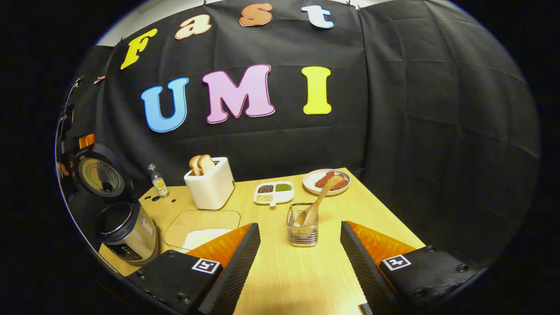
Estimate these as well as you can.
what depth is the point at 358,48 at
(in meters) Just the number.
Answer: 0.782
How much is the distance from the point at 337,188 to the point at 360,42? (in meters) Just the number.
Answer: 1.127
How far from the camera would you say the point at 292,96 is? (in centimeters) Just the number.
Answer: 82.0
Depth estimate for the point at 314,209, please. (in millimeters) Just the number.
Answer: 369
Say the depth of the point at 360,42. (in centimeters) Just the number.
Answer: 76.9
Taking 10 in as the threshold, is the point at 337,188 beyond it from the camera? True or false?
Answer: True
